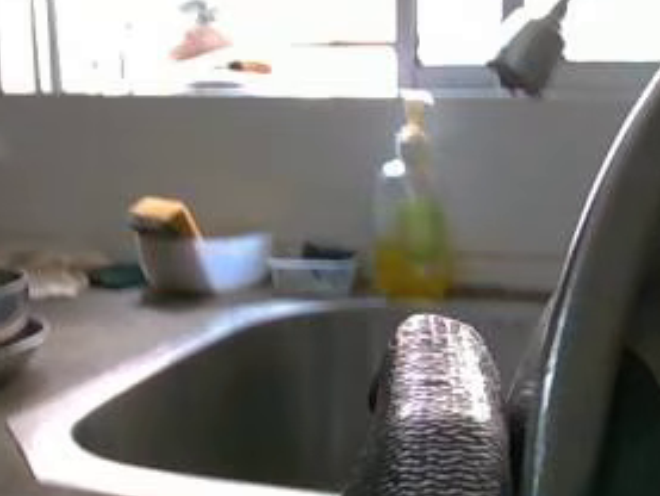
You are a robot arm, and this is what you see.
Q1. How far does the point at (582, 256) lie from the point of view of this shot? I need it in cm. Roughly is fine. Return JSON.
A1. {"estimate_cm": 8}

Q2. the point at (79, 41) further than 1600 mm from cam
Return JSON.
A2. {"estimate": false}

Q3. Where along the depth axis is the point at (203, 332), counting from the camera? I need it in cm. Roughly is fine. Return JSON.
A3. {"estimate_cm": 80}

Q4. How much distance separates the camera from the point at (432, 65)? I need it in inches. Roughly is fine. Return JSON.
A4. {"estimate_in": 41}

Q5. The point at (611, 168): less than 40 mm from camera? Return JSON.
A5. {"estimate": false}

